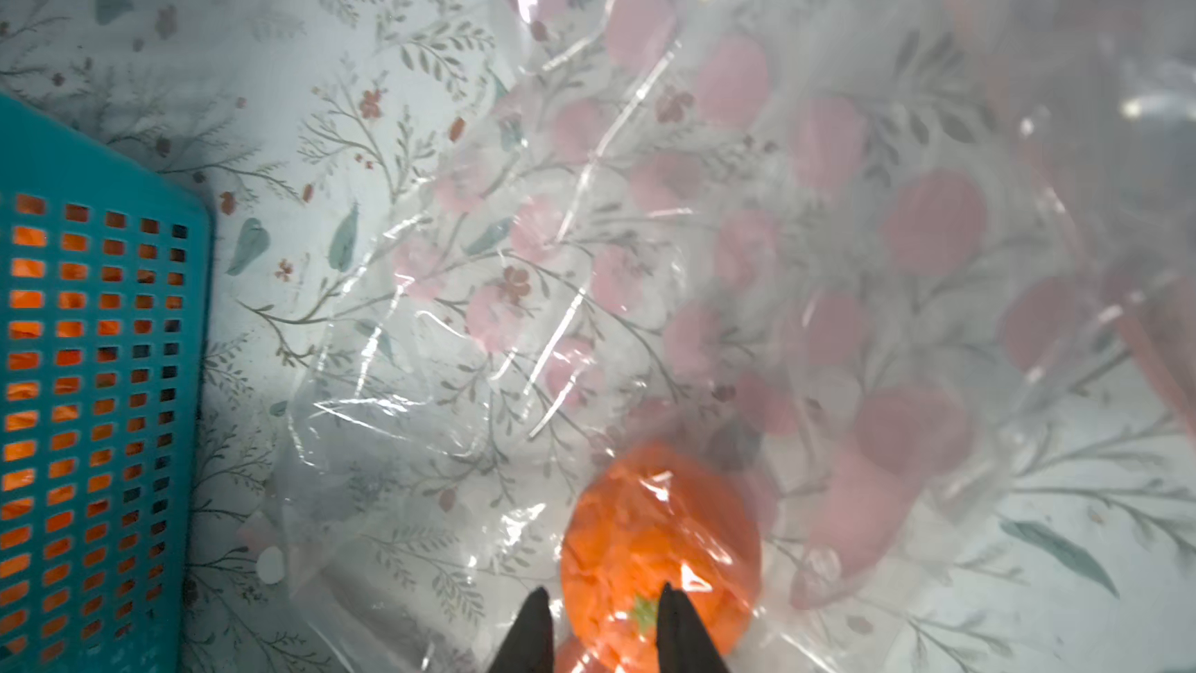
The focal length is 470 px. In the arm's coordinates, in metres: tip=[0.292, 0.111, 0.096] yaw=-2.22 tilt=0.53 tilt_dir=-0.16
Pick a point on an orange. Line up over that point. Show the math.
Orange: at (658, 549)
Spot straight below the gripper: (658, 530)
Offset right in the picture ≈ 0.001 m
Offset up in the picture ≈ -0.006 m
Picture right, in the arm's axes = (cos(yaw), sin(yaw)) = (cos(-2.22), sin(-2.22)) = (-0.605, -0.797)
Picture up, in the arm's axes = (-sin(yaw), cos(yaw)) = (0.797, -0.605)
Move = offset right × picture right + offset up × picture up = 0.001 × (-0.605, -0.797) + (-0.006) × (0.797, -0.605) = (-0.005, 0.003) m
New position = tip + move = (0.292, 0.111) + (-0.005, 0.003) = (0.287, 0.114) m
Length of the move = √((-0.005)² + 0.003²) = 0.006 m
Already lined up (within 0.02 m)? 0.006 < 0.02, so yes
